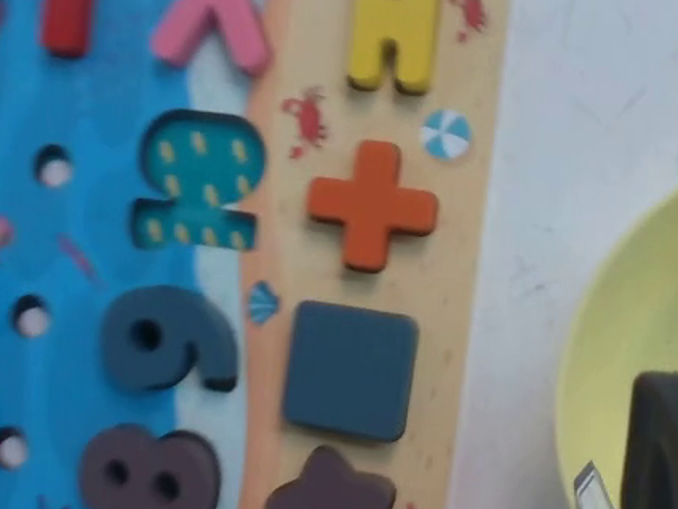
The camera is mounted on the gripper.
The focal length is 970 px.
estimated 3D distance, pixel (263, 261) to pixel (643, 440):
183 mm
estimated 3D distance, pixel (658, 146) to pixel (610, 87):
21 mm
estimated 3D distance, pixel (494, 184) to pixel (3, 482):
170 mm
